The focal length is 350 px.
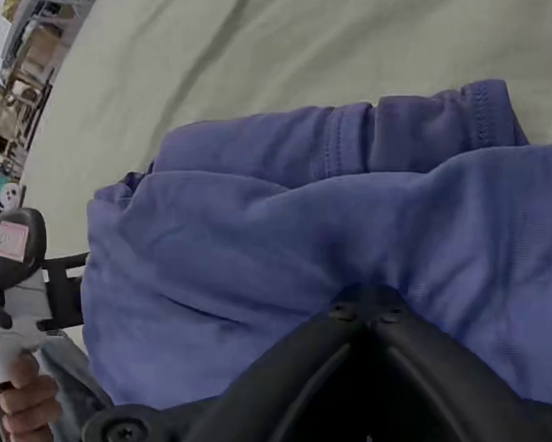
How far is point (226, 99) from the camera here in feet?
0.776

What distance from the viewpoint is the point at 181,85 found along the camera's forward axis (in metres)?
0.281

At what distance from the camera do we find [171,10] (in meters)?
0.364

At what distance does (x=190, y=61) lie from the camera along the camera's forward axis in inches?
11.11

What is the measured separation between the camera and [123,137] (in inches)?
13.74

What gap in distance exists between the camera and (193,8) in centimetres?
31.9

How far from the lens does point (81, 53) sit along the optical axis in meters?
0.709

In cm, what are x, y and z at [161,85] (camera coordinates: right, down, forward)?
(-11.3, -12.0, 31.2)

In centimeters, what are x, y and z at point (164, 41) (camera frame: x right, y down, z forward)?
(-12.8, -18.1, 34.1)

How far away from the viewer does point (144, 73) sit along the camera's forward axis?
13.89 inches

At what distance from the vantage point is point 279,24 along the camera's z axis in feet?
0.716
